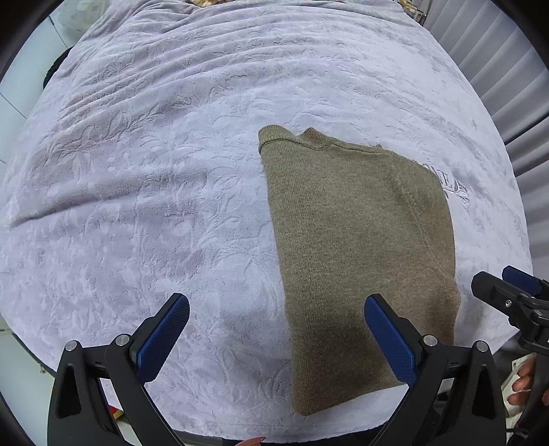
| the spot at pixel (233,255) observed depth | 229 millimeters. |
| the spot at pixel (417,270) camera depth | 179 millimeters. |
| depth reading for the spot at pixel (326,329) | 154 millimeters. |
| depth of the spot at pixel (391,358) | 70 millimeters. |
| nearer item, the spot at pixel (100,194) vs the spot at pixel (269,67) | The spot at pixel (100,194). |
